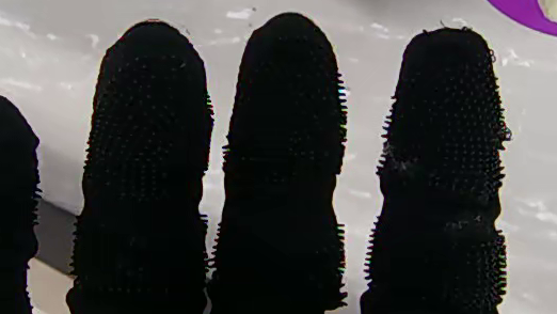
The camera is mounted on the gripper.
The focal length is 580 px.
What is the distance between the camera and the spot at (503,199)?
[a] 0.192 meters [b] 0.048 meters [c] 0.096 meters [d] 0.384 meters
[a]
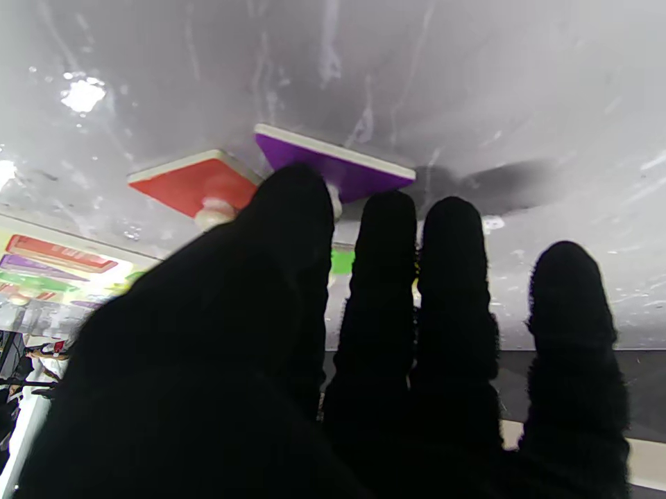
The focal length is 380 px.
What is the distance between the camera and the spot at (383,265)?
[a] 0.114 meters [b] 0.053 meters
[a]
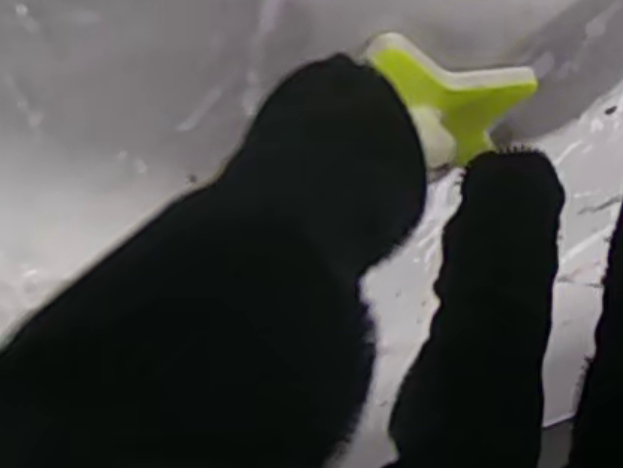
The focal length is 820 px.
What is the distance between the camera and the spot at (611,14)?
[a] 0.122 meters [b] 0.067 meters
[a]
